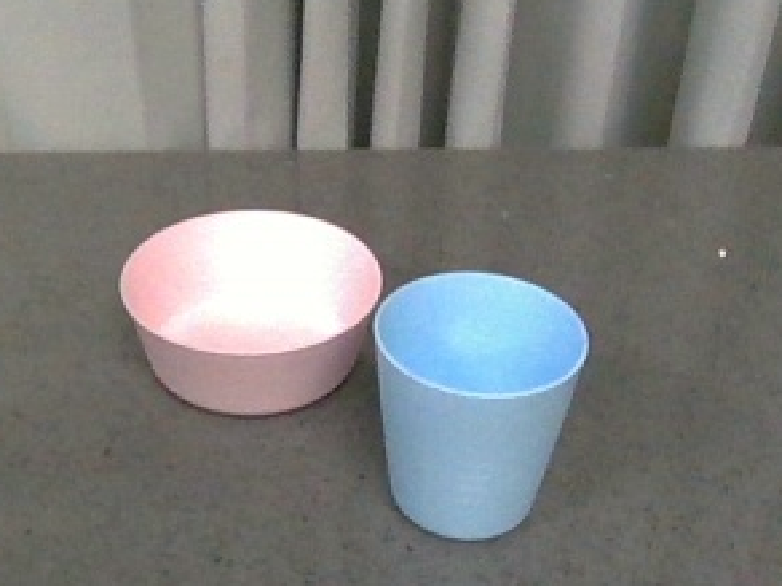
Estimate the width of the light blue plastic tumbler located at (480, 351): is it above 14 cm?
A: Yes
B: No
-> B: No
In camera terms, the target is the light blue plastic tumbler located at (480, 351): what left/right, up/down and forward/back move should the pink bowl located at (247, 303) make to get there?
A: right 9.5 cm; down 1.9 cm; back 11.2 cm
B: left 9.5 cm; down 1.9 cm; back 11.2 cm
-> A: right 9.5 cm; down 1.9 cm; back 11.2 cm
